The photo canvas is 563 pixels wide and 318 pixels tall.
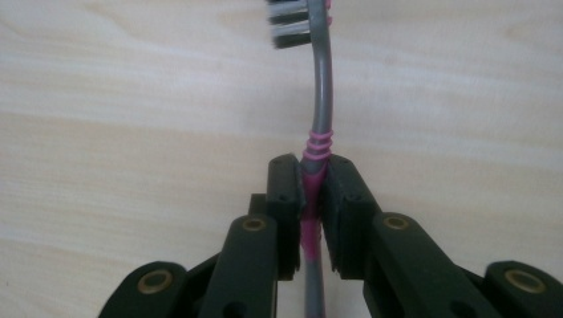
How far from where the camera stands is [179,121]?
169mm

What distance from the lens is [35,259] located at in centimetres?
18.9

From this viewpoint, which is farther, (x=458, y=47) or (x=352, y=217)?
(x=458, y=47)

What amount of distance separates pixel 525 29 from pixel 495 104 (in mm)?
37

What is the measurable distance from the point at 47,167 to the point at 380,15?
22.1 cm

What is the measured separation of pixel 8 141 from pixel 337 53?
218mm

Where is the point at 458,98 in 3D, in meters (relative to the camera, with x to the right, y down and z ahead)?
(0.089, -0.030, 0.144)

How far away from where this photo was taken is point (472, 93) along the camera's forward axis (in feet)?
0.467

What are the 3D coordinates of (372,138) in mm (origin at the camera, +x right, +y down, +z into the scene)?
(48, -11, 151)

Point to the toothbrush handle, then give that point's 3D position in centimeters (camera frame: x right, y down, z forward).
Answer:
[318, 150], at (1.1, -0.3, 9.0)

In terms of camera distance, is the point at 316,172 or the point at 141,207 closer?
the point at 316,172

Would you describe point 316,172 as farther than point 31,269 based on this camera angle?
No

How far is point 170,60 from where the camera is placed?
0.552ft

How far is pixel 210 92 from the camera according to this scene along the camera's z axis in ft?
0.541

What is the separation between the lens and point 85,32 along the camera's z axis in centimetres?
17.7

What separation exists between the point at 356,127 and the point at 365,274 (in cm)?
9.1

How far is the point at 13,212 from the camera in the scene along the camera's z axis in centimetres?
19.1

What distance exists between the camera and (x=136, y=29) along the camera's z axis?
17.1 centimetres
